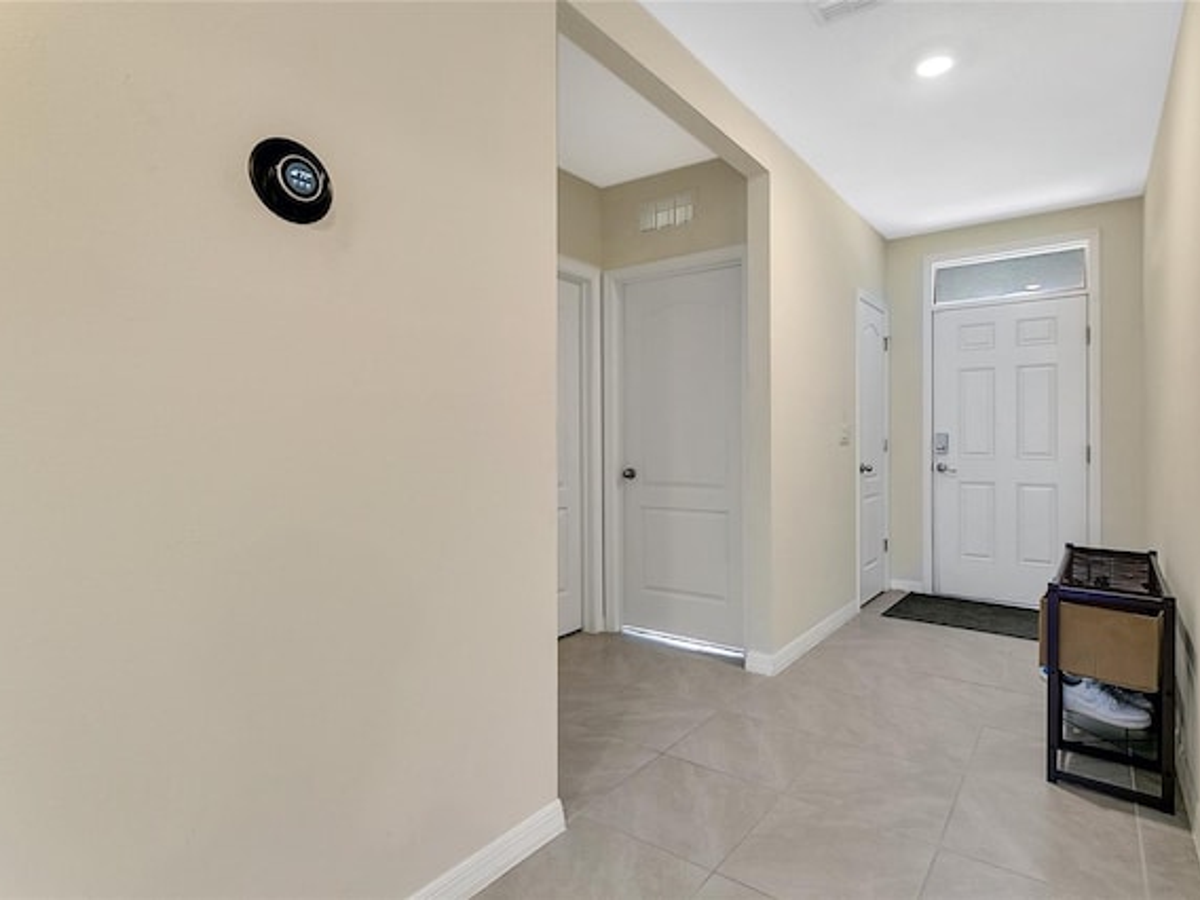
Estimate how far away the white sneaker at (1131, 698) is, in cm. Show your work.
Edge pixels: (1101, 687), (1153, 705)
Physical size across the line of sight ≈ 18.0 cm
Size in pixels = sqrt((1153 - 1101)^2 + (705 - 687)^2) = 55 px
Focal length ≈ 670 px
Depth = focal length * physical size / size in pixels = 670 * 18.0 / 55 = 219.3 cm
